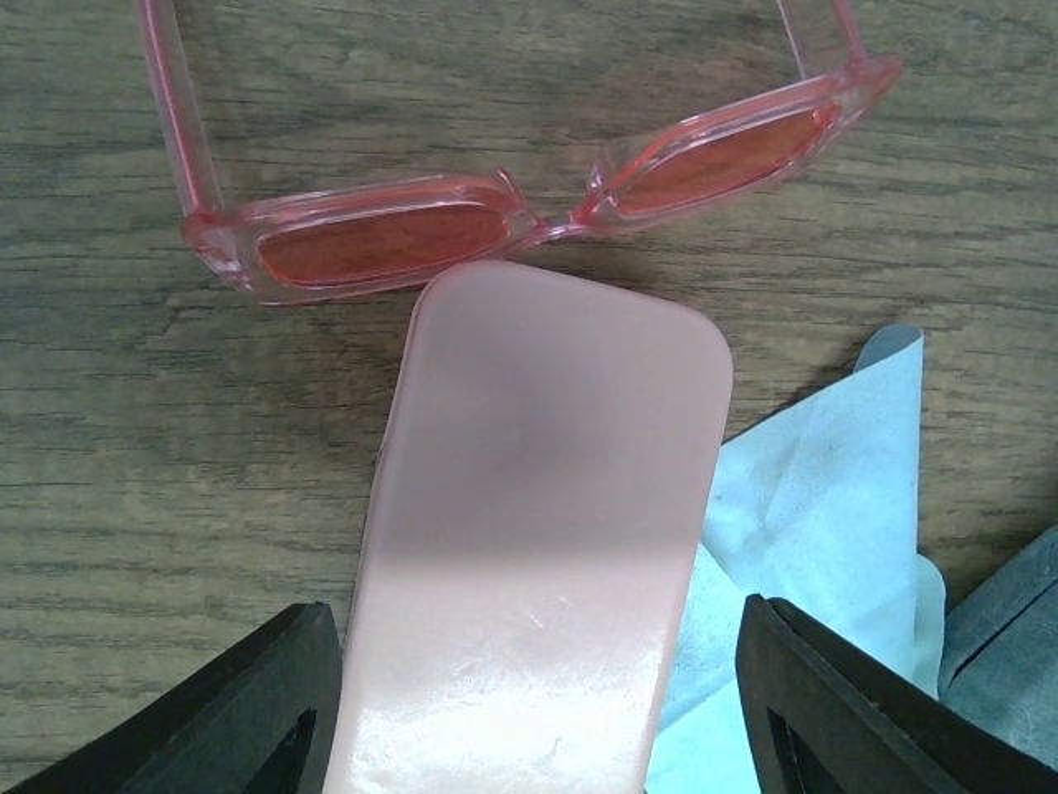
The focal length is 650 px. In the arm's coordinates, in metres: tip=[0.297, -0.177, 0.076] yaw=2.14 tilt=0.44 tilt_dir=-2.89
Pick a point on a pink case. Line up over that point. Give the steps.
Pink case: pixel (556, 429)
Where the gripper would land: (513, 568)
Gap right in the image: about 0.009 m
Gap up in the image: about 0.029 m
Image right, in the arm's axes = (cos(yaw), sin(yaw)) = (cos(2.14), sin(2.14)) = (-0.539, 0.842)
Image up, in the arm's axes = (-sin(yaw), cos(yaw)) = (-0.842, -0.539)
Move = gap right * image right + gap up * image up = 0.009 * (-0.539, 0.842) + 0.029 * (-0.842, -0.539) = (-0.029, -0.008) m
Goal = tip + move = (0.297, -0.177) + (-0.029, -0.008) = (0.268, -0.185) m
Distance to move = sqrt((-0.029)^2 + (-0.008)^2) = 0.030 m
Lined up before moving (within 0.02 m)? 0.030 >= 0.02, so no
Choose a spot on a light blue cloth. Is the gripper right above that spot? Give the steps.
Light blue cloth: pixel (814, 503)
Where the gripper would land: (513, 568)
Gap right in the image: about 0.080 m
Gap up in the image: about 0.007 m
Image right, in the arm's axes = (cos(yaw), sin(yaw)) = (cos(2.14), sin(2.14)) = (-0.539, 0.842)
Image up, in the arm's axes = (-sin(yaw), cos(yaw)) = (-0.842, -0.539)
Move = gap right * image right + gap up * image up = 0.080 * (-0.539, 0.842) + 0.007 * (-0.842, -0.539) = (-0.049, 0.064) m
Goal = tip + move = (0.297, -0.177) + (-0.049, 0.064) = (0.248, -0.113) m
Distance to move = sqrt((-0.049)^2 + 0.064^2) = 0.081 m
Lined up (within 0.02 m)? 0.081 >= 0.02, so no
